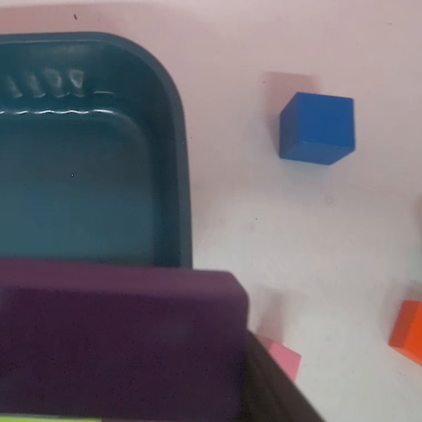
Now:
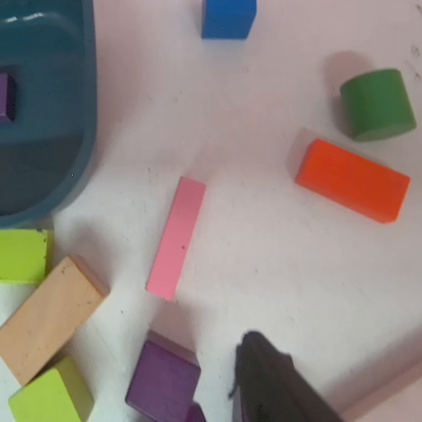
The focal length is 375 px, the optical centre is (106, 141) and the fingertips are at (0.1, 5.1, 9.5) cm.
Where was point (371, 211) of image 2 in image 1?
out of view
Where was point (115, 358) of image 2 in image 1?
out of view
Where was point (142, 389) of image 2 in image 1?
out of view
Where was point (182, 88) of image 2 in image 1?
[258, 214]
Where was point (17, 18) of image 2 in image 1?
[74, 111]
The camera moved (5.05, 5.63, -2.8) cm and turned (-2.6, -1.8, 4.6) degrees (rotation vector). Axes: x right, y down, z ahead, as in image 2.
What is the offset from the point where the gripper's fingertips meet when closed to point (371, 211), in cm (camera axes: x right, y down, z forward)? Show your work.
In image 1: out of view, so can't triangulate
Depth ≈ 20.5 cm
Right of the camera ≈ 14.6 cm
Down from the camera ≈ 3.6 cm
Offset = (right, down, depth) - fingertips = (14.6, 3.6, 20.5) - (0.1, 5.1, 9.5) = (14.5, -1.5, 11.0) cm
Would closing now pinch that exact spot? no
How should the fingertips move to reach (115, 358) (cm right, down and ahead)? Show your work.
In image 1: out of view, so can't triangulate
Depth ≈ 21.8 cm
Right of the camera ≈ 0.5 cm
Down from the camera ≈ 11.8 cm
Offset = (right, down, depth) - fingertips = (0.5, 11.8, 21.8) - (0.1, 5.1, 9.5) = (0.4, 6.7, 12.3) cm
Would closing now pinch that exact spot? no
